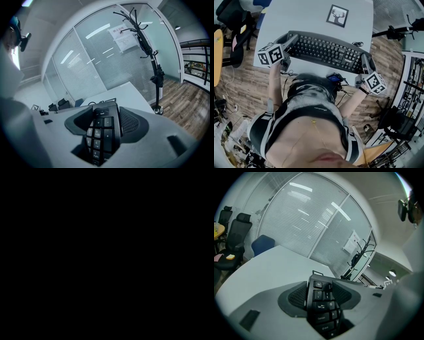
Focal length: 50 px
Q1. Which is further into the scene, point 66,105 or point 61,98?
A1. Point 61,98

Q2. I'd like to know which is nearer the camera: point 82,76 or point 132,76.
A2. Point 132,76

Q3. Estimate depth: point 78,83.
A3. 102.7 cm

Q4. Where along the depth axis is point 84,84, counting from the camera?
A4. 99.9 cm

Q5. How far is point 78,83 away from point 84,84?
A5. 15.3 cm

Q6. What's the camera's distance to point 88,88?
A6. 101.6 cm

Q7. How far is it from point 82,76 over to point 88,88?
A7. 29.4 cm

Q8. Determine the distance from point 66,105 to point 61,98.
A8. 57.0 cm

